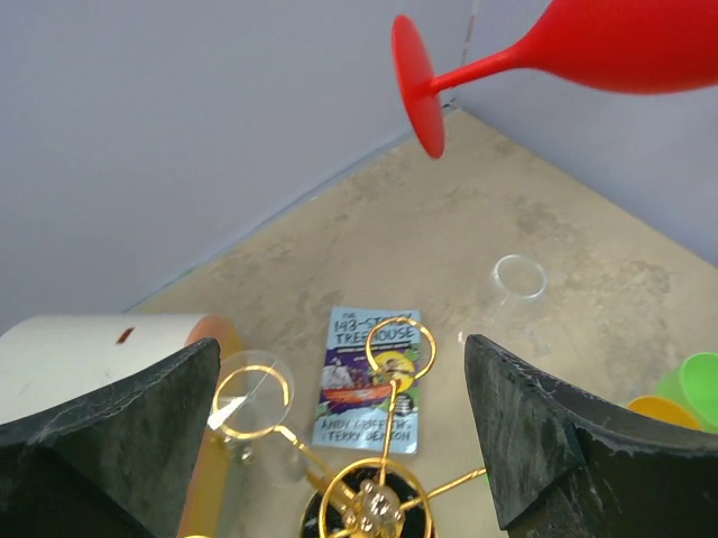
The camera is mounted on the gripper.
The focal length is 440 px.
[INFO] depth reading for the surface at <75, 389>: 13.2 in
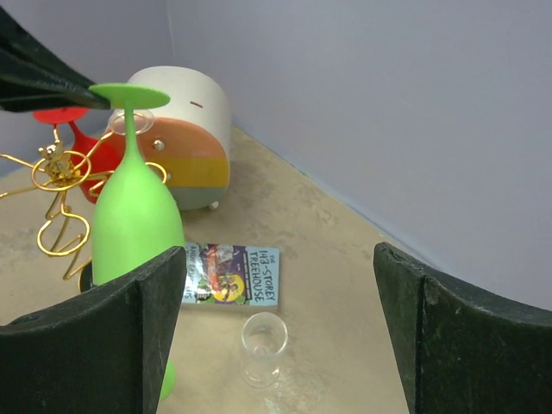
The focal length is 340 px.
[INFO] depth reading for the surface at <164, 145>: 22.9 in
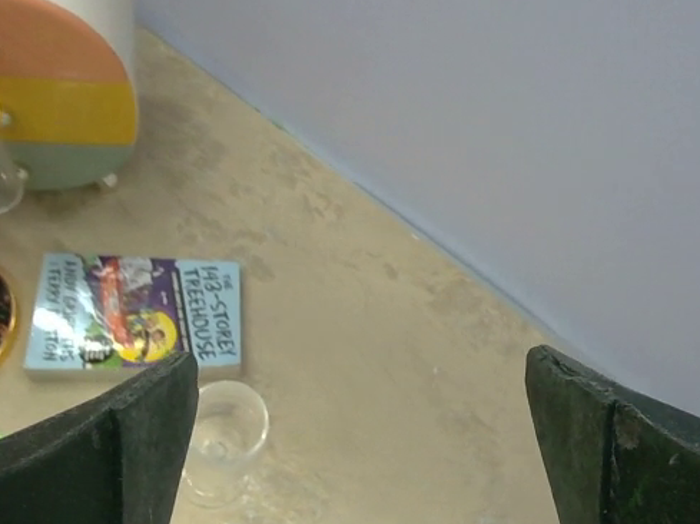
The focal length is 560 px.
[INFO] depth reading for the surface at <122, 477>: 4.0 in
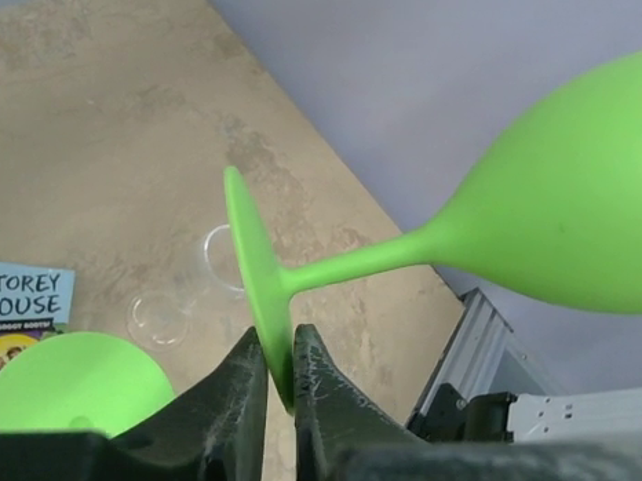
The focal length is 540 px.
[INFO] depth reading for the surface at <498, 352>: 34.3 in
